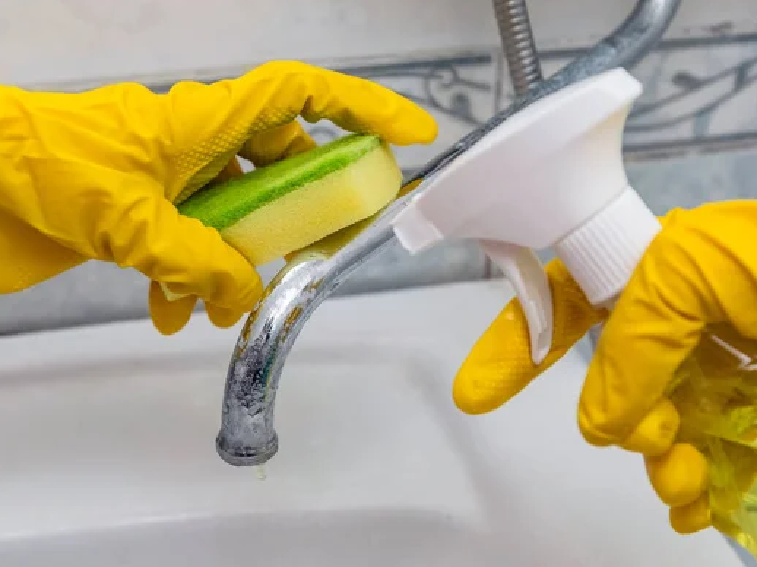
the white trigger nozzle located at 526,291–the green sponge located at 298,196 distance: 9.5 cm
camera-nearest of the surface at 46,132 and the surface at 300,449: The surface at 46,132
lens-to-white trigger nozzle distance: 48.2 cm
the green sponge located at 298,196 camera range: 49.4 cm
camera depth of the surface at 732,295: 44.7 cm
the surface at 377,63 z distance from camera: 70.4 cm
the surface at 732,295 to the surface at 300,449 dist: 31.1 cm
